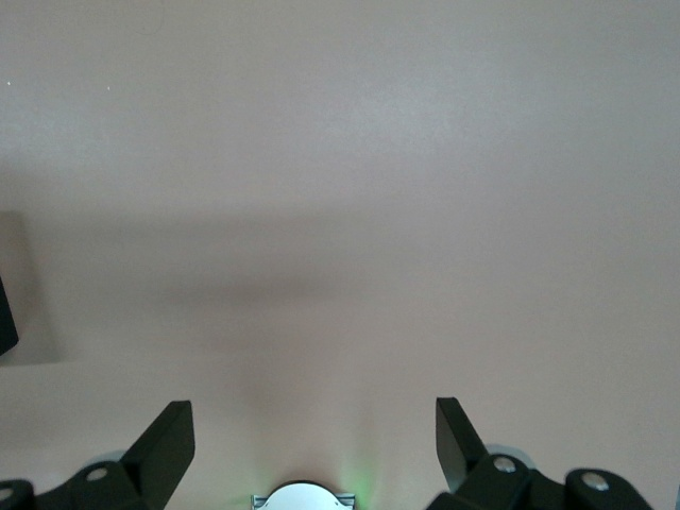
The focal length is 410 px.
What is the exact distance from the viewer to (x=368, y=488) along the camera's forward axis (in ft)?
2.40

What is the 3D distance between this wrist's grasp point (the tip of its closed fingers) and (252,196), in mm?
488

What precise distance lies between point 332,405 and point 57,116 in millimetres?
609

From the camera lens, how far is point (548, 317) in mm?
653

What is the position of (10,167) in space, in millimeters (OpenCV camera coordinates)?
(-492, -132, 602)

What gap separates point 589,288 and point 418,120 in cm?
37.6

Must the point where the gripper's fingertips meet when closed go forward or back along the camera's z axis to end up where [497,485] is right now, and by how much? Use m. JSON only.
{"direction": "back", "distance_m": 0.067}

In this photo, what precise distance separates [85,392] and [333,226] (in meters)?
0.51

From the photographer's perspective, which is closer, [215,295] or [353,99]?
[353,99]

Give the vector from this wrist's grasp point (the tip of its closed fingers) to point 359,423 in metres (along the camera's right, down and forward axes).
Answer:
(0.040, 0.225, 0.537)

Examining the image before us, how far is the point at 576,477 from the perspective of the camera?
98 millimetres

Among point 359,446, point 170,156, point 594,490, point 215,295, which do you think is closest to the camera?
point 594,490

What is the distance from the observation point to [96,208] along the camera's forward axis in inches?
24.28

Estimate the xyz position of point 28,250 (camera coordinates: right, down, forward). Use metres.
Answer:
(-0.488, -0.010, 0.632)

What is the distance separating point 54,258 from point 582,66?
0.83 metres

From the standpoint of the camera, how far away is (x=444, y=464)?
134 mm

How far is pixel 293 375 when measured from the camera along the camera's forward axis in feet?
2.23

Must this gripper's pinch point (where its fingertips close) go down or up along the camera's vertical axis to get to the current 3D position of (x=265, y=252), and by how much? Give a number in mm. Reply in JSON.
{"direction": "up", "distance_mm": 66}

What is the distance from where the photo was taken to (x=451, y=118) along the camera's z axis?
58.4 cm

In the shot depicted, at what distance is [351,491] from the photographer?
734 mm

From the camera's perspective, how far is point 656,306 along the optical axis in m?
0.65

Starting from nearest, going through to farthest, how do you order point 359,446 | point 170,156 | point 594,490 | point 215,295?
point 594,490, point 170,156, point 215,295, point 359,446

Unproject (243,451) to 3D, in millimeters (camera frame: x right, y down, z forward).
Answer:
(-173, 341, 716)

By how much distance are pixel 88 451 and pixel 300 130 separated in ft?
2.18

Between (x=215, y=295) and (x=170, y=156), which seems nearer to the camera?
(x=170, y=156)

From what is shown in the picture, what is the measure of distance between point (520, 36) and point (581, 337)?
0.47 meters

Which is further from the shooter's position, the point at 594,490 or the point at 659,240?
the point at 659,240
